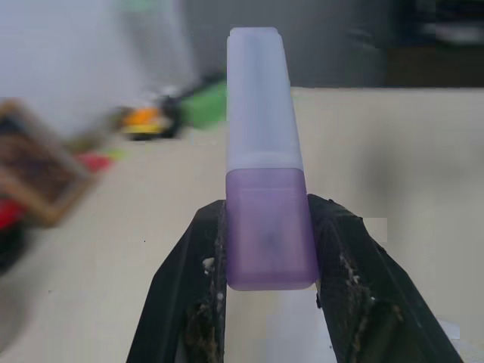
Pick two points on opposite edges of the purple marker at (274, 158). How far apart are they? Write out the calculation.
Real size ≈ 2.6 cm
Opposite edges: (227, 159), (301, 158)
Apparent size = sqrt((301 - 227)^2 + (159 - 158)^2) = 74 px
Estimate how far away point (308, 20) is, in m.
0.858
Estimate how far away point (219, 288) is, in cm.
6.9
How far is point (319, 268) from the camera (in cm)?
8.6
